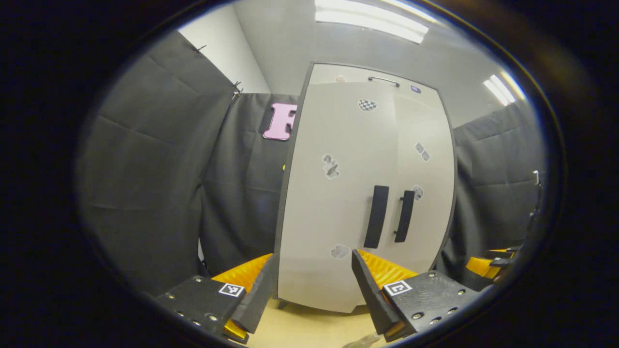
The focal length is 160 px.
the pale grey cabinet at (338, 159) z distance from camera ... 39.4 centimeters.
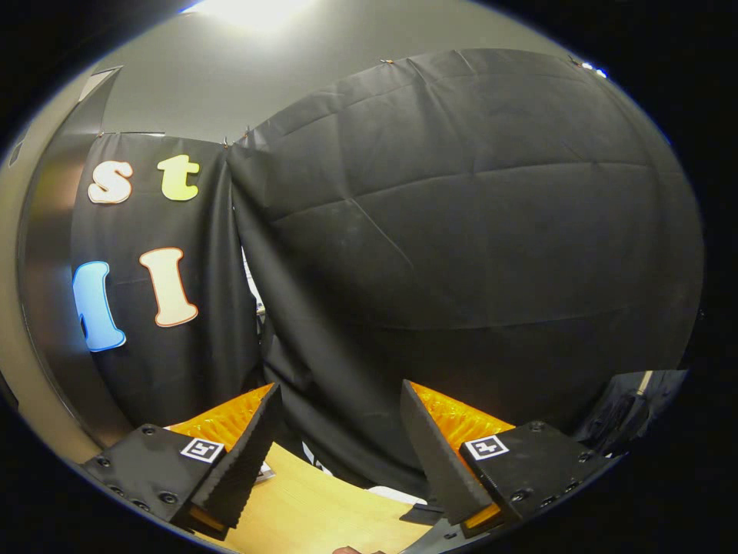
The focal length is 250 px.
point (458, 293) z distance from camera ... 53.7 centimeters.
